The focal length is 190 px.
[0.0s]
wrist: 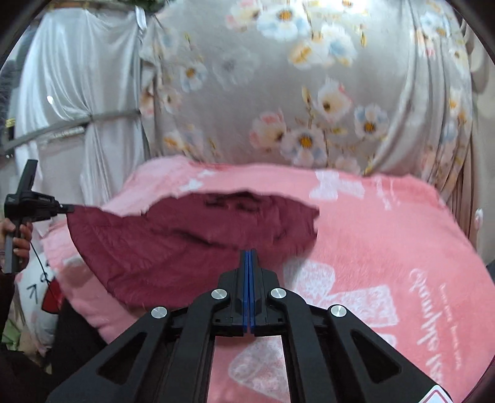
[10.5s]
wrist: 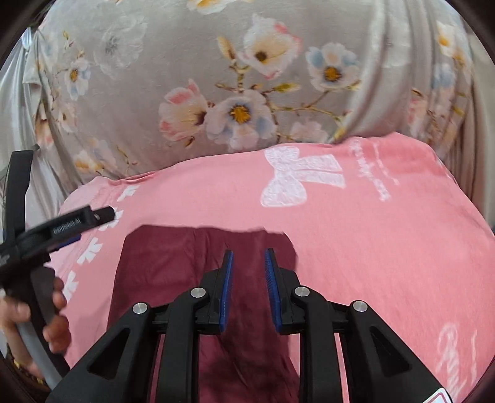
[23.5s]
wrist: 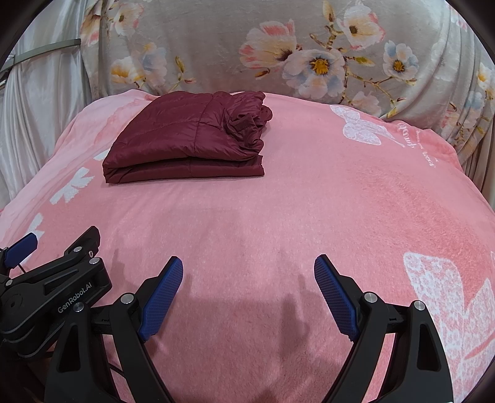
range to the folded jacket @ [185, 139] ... 22.7 cm.
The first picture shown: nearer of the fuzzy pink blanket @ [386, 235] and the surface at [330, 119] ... The fuzzy pink blanket @ [386, 235].
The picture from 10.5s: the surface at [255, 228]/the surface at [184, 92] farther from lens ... The surface at [184, 92].
